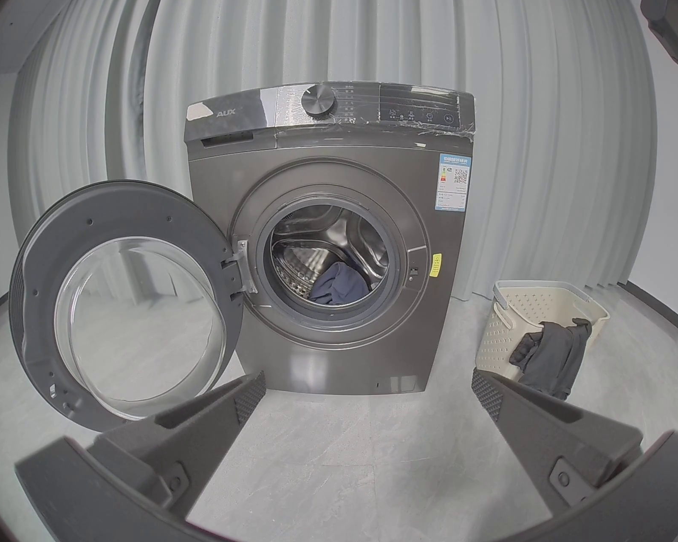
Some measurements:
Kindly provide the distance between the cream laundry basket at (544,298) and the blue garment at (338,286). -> That's roughly 30.5 inches.
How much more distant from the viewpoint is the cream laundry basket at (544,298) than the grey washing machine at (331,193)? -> Roughly 8.1 inches.
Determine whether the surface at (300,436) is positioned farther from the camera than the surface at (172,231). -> yes
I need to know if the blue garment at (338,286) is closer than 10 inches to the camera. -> no
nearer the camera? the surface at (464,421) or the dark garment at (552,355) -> The dark garment at (552,355), I think.
